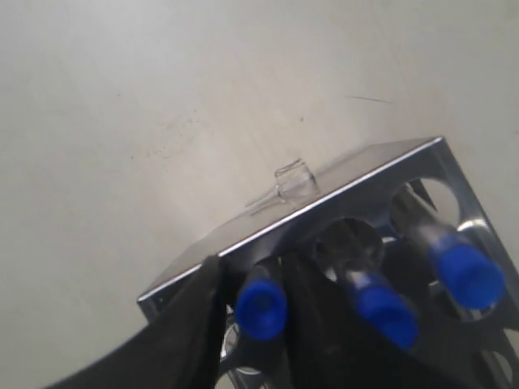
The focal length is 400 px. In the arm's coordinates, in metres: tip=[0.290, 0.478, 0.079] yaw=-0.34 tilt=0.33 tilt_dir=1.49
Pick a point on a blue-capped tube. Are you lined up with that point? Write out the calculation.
Blue-capped tube: at (262, 309)
Going straight down, the gripper lands at: (256, 283)
Offset right in the image ≈ 0.003 m
Offset up in the image ≈ 0.001 m
Image right, in the arm's axes = (cos(yaw), sin(yaw)) = (cos(-0.34), sin(-0.34)) = (0.943, -0.333)
Image up, in the arm's axes = (-sin(yaw), cos(yaw)) = (0.333, 0.943)
Move = offset right * image right + offset up * image up = 0.003 * (0.943, -0.333) + 0.001 * (0.333, 0.943) = (0.003, 0.000) m
New position = tip + move = (0.290, 0.478) + (0.003, 0.000) = (0.293, 0.478) m
Distance to move = sqrt(0.003^2 + 0.000^2) = 0.003 m
Lined up (within 0.02 m)? 0.003 < 0.02, so yes
